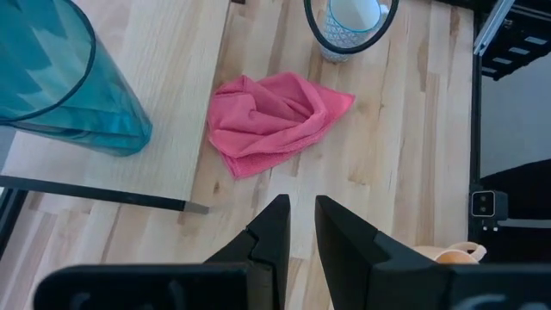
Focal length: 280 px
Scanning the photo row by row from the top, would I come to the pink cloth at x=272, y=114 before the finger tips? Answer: Yes.
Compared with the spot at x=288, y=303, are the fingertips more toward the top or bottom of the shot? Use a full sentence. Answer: The fingertips are nearer the top of the shot than the spot at x=288, y=303.
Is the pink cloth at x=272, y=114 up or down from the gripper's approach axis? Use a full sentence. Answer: For pointing at the pink cloth at x=272, y=114, the required vertical shift in the gripper's own frame is down.
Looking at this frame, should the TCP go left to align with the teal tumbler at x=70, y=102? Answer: yes
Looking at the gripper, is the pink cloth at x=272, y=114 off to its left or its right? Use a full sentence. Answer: To line up with the pink cloth at x=272, y=114, the gripper must shift left.
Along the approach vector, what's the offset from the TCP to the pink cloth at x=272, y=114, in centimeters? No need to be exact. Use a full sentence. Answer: The approach-axis offset between the TCP and the pink cloth at x=272, y=114 is 38 centimeters.
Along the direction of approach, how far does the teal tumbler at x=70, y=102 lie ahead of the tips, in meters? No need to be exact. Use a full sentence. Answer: Measured along the approach axis, the fingertips are short of the teal tumbler at x=70, y=102 by 0.07 meters.
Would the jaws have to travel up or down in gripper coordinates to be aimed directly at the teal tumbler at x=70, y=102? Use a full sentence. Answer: In the gripper's frame, the vertical direction toward the teal tumbler at x=70, y=102 is up.
